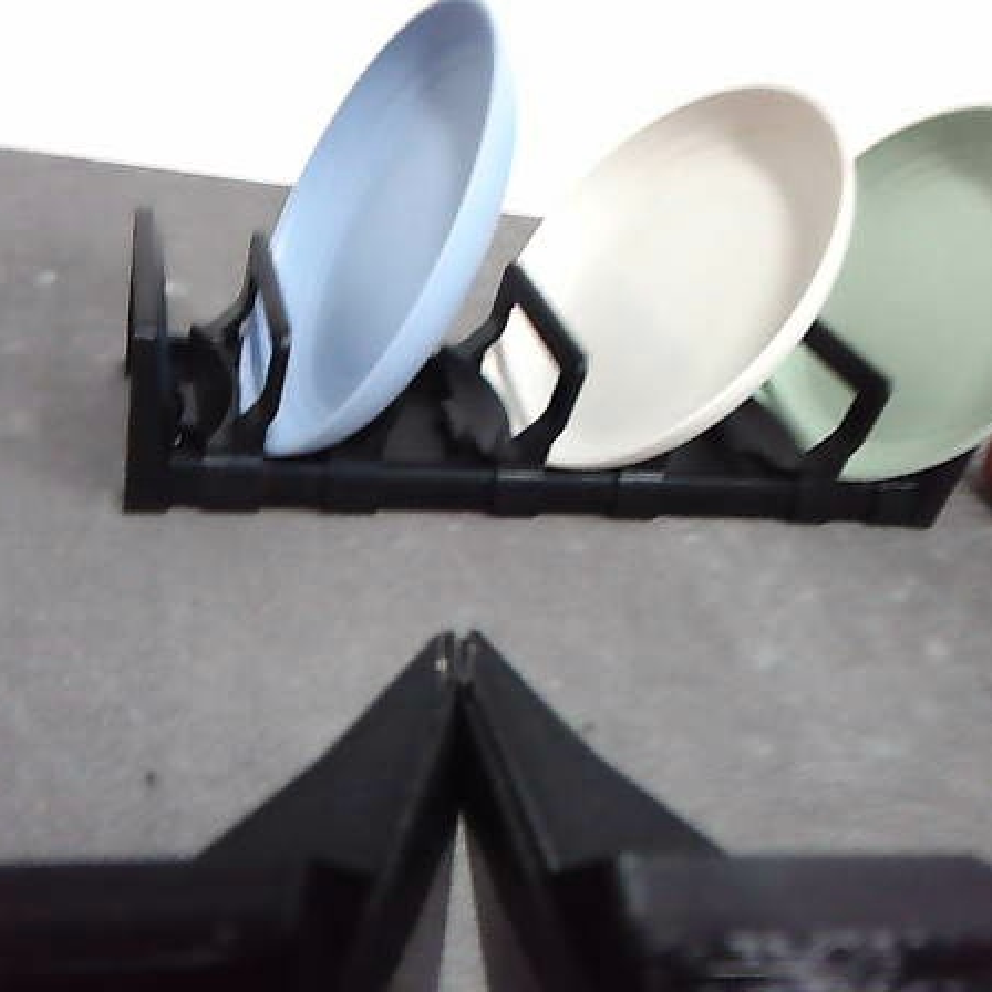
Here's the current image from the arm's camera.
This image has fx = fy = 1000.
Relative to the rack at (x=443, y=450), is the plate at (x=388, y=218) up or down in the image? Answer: Up
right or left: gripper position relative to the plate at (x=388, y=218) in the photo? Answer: Right
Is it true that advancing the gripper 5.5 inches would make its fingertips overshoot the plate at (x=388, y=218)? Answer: No
